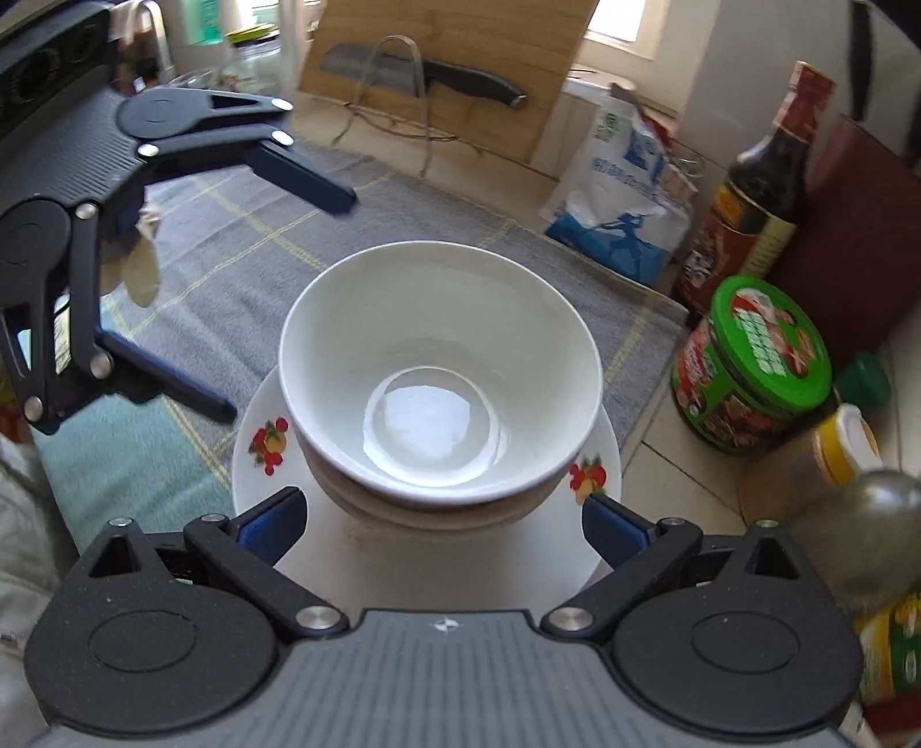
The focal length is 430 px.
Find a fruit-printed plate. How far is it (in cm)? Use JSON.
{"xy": [265, 438], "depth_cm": 20.1}
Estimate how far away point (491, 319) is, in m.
0.144
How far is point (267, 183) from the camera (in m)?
0.394
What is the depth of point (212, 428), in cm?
23.0
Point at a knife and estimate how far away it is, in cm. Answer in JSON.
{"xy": [438, 75], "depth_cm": 33.6}
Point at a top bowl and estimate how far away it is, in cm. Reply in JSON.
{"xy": [441, 374], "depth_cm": 14.8}
